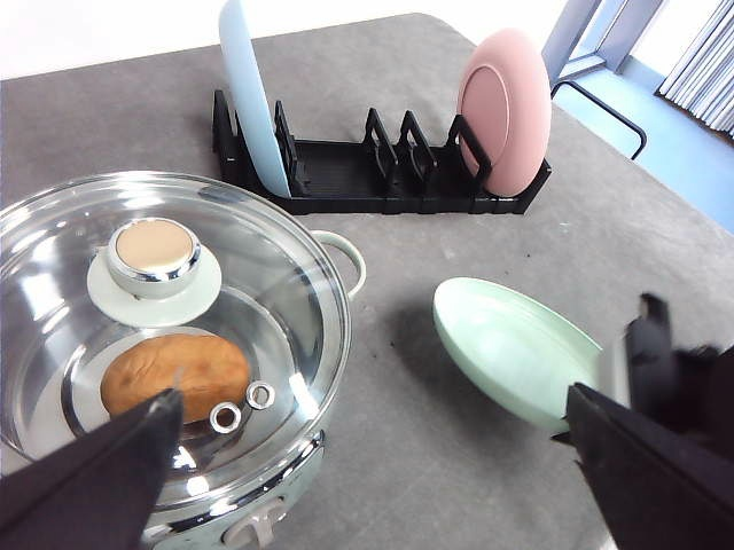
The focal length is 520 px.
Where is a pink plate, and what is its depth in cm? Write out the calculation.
Location: (506, 91)
Edge pixels: (484, 40), (533, 177)
Apparent size = sqrt((533 - 484)**2 + (177 - 40)**2) = 145 px
Actual size ~ 17.2 cm
Distance = focal length * actual size / apparent size = 520 * 17.2 / 145 = 61.7 cm
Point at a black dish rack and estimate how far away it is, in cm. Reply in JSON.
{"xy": [379, 177], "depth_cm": 67.2}
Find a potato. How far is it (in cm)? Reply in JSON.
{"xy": [204, 367], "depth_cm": 35.2}
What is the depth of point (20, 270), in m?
0.340
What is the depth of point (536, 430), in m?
0.508
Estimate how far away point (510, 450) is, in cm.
48.5
